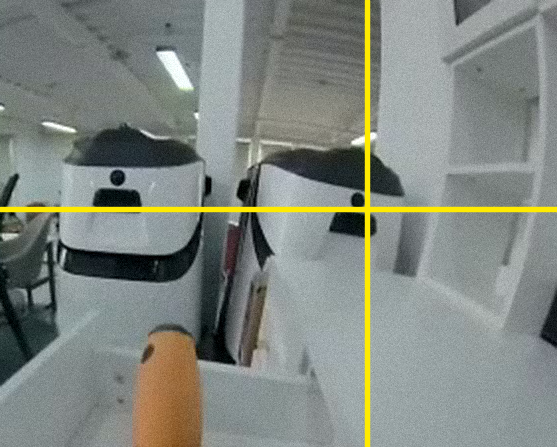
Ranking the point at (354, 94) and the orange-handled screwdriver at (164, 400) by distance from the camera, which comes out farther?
The point at (354, 94)
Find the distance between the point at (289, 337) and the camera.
0.39 metres
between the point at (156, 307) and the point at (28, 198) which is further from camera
The point at (28, 198)
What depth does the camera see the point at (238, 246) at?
1.32 metres
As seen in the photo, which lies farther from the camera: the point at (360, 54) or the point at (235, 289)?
The point at (360, 54)
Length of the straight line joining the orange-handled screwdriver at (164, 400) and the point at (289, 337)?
0.32 metres
